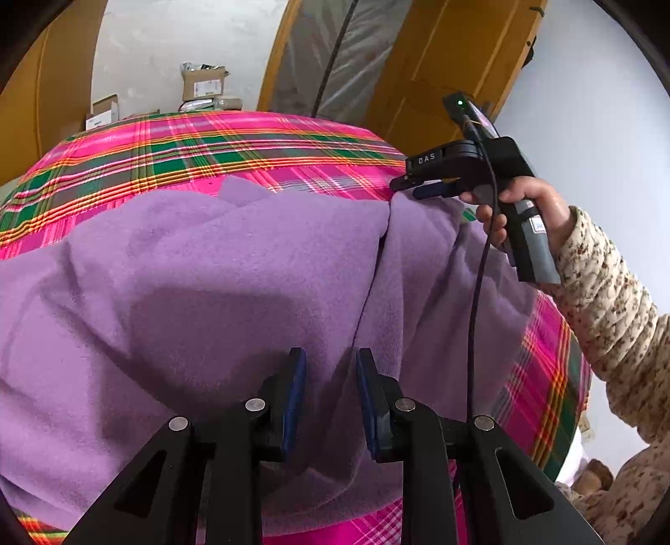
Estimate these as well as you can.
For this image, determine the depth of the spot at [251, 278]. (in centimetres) 11.6
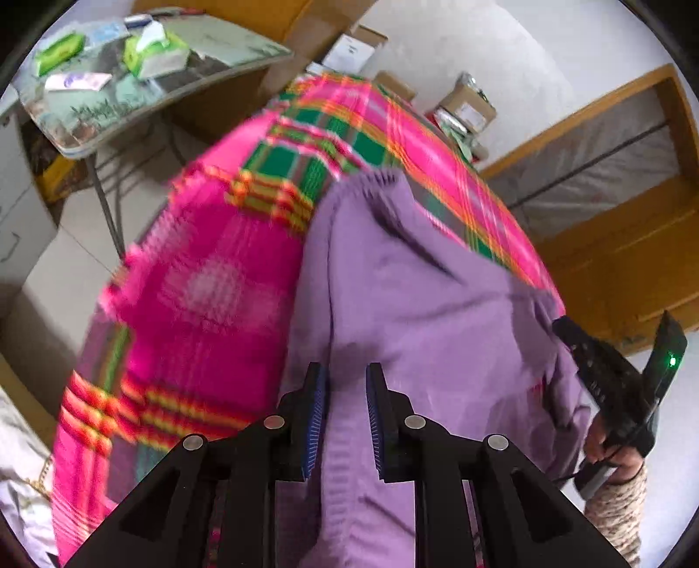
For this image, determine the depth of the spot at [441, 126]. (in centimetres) 85.6
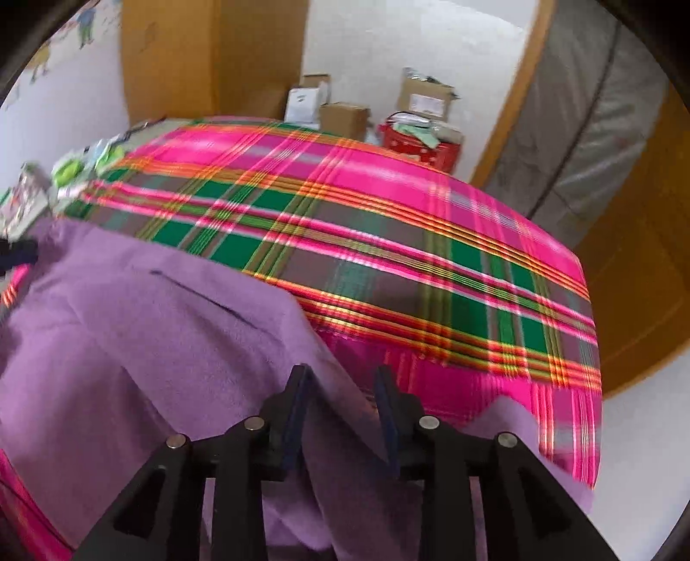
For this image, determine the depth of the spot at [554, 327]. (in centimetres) 21.1
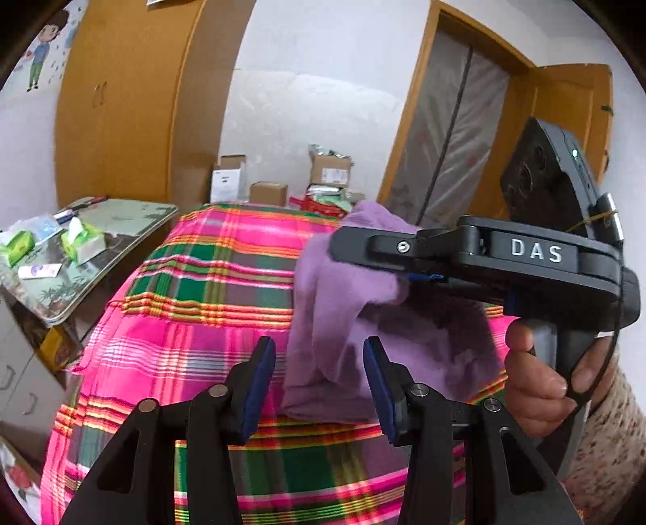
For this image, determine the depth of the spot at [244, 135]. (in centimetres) 116.3
